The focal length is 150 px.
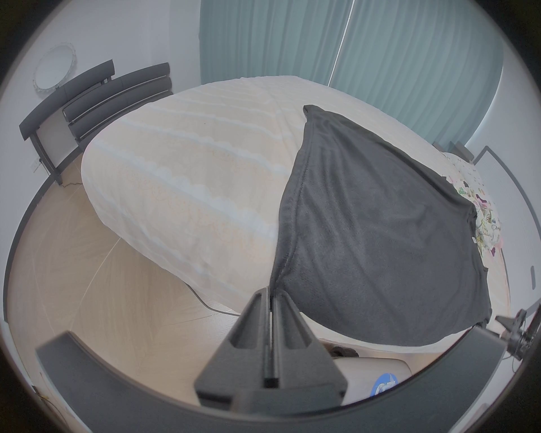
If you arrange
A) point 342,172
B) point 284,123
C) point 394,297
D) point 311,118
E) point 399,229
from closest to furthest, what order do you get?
point 394,297 < point 399,229 < point 342,172 < point 284,123 < point 311,118

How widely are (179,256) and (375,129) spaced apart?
59.1cm

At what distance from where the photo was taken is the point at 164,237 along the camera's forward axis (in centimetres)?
13.0

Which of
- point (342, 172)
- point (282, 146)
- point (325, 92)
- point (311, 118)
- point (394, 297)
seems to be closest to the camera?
point (394, 297)

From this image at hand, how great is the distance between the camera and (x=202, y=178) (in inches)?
5.59

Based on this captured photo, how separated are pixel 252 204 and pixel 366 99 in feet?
5.65

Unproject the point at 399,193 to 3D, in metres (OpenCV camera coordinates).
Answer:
(0.196, -0.035, 0.174)

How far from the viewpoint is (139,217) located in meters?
0.13

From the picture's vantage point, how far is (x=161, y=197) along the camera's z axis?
0.13m

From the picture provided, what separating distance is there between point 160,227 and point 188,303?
17.12 inches

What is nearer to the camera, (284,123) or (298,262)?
(298,262)

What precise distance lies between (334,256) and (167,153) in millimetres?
223

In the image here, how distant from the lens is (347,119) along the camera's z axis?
29.3cm

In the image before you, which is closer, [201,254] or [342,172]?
[201,254]

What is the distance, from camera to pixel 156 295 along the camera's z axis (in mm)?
399

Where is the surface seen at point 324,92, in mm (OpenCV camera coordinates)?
(282, -635, 586)

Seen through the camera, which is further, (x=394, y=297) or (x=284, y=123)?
(x=284, y=123)

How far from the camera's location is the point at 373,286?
0.10m

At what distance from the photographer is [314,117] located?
0.896 ft

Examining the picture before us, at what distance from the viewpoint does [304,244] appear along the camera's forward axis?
118 millimetres

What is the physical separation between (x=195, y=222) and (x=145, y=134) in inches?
8.07

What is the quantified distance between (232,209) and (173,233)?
0.06 meters

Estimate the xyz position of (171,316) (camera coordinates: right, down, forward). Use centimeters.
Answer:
(-33.3, 33.8, 37.9)
